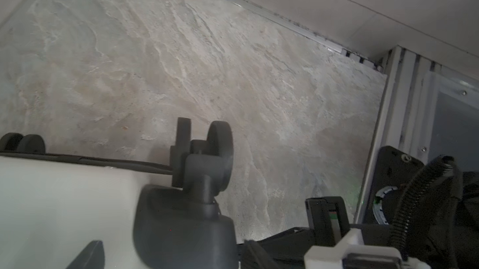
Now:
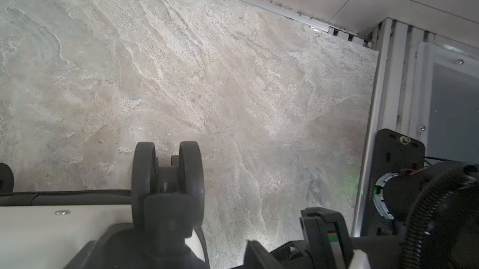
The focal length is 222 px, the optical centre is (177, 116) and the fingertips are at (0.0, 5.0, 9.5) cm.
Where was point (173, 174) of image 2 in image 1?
[205, 145]
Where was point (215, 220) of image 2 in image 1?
[224, 210]
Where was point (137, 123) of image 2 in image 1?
[160, 115]
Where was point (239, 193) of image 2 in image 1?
[247, 189]
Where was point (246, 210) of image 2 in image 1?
[253, 205]
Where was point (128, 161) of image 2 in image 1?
[149, 148]
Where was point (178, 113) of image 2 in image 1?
[197, 110]
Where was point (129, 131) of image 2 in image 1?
[152, 121]
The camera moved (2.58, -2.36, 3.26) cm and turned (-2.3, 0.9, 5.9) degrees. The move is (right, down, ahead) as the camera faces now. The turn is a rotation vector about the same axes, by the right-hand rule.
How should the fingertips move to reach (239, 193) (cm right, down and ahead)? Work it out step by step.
Match in image 1: (247, 189)
Lens distortion: small
With the camera's turn undone = (247, 189) rotated by (2.3, -0.9, -5.9) degrees = (249, 172)
Disparity in y = 172 − 193 = -21 px
Pixels from centre = 172 − 116 = 56 px
Depth = (focal length × move down − pixels from centre × move ahead) / disparity = (222 × (-2.36) − 56 × 3.26) / (-21) = (-523.92 − 182.56) / (-21) = -706.48 / (-21) = 33.6 cm
Right of the camera ≈ 9.3 cm
Down from the camera ≈ 11.1 cm
From the fingertips = (right, down, depth) − fingertips = (9.3, 11.1, 33.6) − (0.0, 5.0, 9.5) = (9.3, 6.1, 24.1) cm
Between the fingers? no
